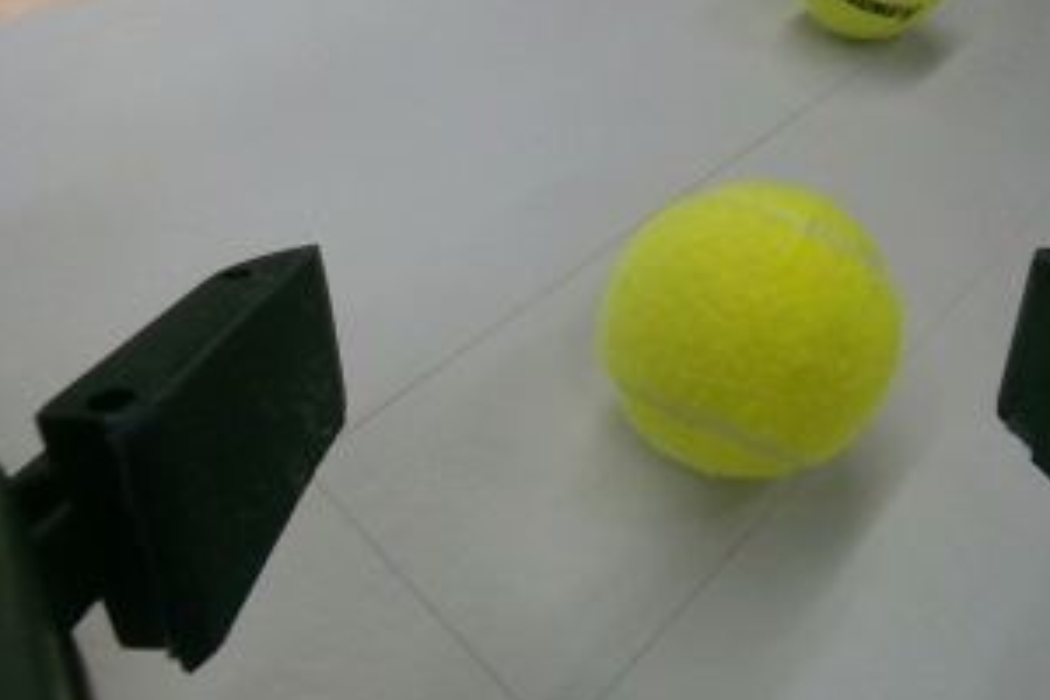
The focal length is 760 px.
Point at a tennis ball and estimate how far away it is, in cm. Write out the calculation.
Location: (750, 306)
Endpoints: (603, 329), (901, 329)
Apparent size = 901 − 603 = 298 px
True size ≈ 6.2 cm
Distance = focal length × true size / apparent size = 760 × 6.2 / 298 = 15.8 cm
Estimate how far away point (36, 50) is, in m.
0.32
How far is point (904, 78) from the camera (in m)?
0.31
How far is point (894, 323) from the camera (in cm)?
16.0
